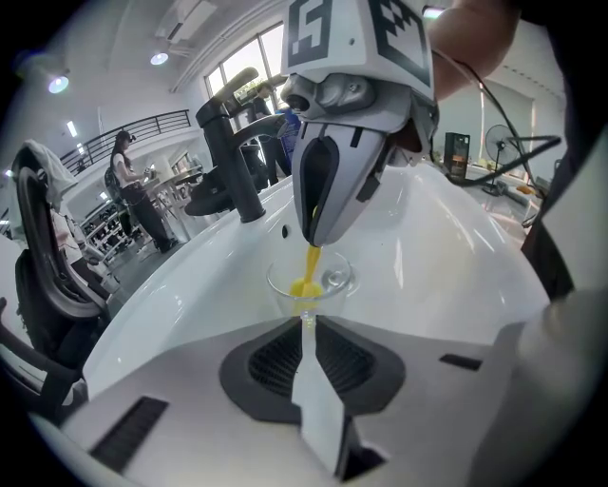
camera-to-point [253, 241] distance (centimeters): 17.6
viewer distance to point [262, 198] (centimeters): 29.9
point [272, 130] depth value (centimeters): 13.8
